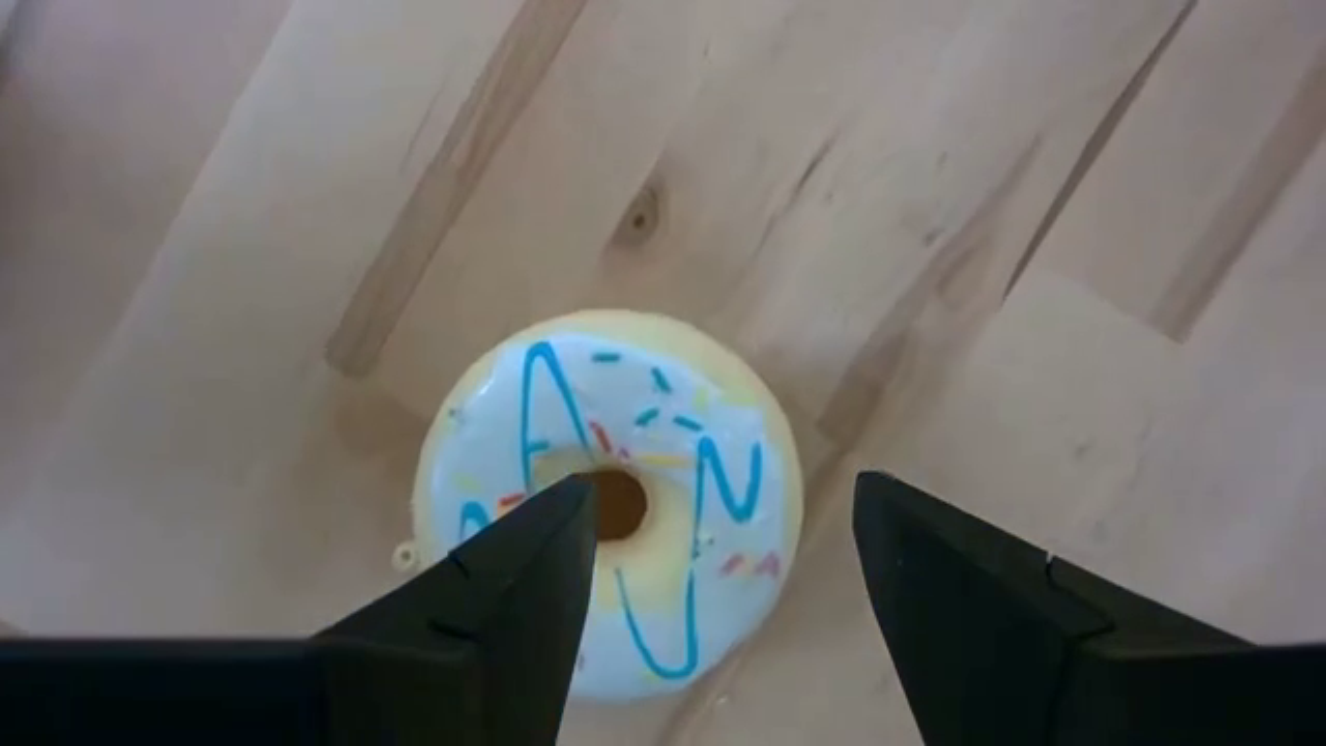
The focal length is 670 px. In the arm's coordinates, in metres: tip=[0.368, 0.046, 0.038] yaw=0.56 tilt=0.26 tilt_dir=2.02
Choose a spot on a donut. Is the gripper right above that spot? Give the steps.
Donut: pixel (610, 396)
Where the gripper would land: (718, 465)
Offset right in the image ≈ -0.021 m
Offset up in the image ≈ 0.014 m
Image right, in the arm's axes = (cos(yaw), sin(yaw)) = (cos(0.56), sin(0.56)) = (0.847, 0.531)
Image up, in the arm's axes = (-sin(yaw), cos(yaw)) = (-0.531, 0.847)
Move = offset right × image right + offset up × image up = -0.021 × (0.847, 0.531) + 0.014 × (-0.531, 0.847) = (-0.025, 0.001) m
Goal = tip + move = (0.368, 0.046) + (-0.025, 0.001) = (0.343, 0.047) m
Distance to move = √((-0.025)² + 0.001²) = 0.025 m
Lined up (within 0.02 m)? 0.025 ≥ 0.02, so no
